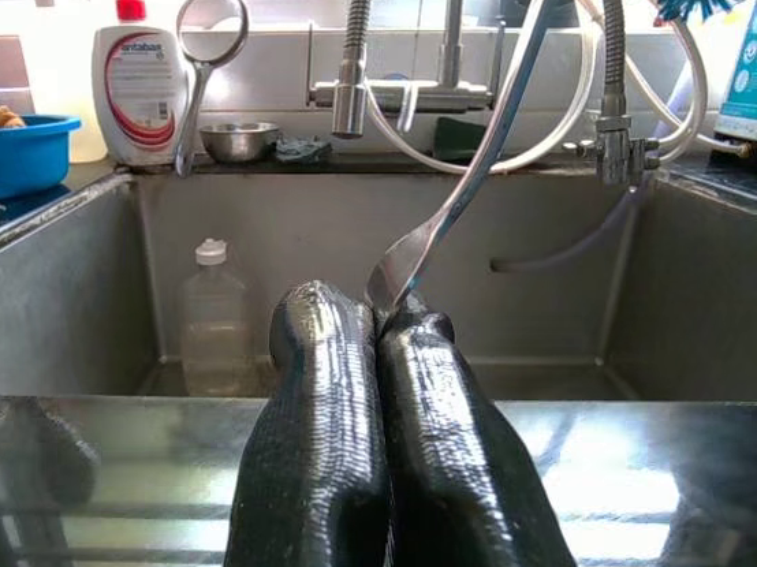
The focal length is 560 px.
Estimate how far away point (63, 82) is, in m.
0.541
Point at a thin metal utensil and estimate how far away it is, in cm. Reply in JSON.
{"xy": [384, 276], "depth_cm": 10.3}
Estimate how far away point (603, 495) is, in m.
0.129
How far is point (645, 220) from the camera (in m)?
0.546
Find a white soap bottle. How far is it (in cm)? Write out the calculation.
Location: (138, 64)
Opposite edges: (93, 64), (186, 64)
Size in pixels = 186 - 93 = 93 px
Physical size ≈ 8.5 cm
Depth = focal length × physical size / size in pixels = 560 × 8.5 / 93 = 51.2 cm
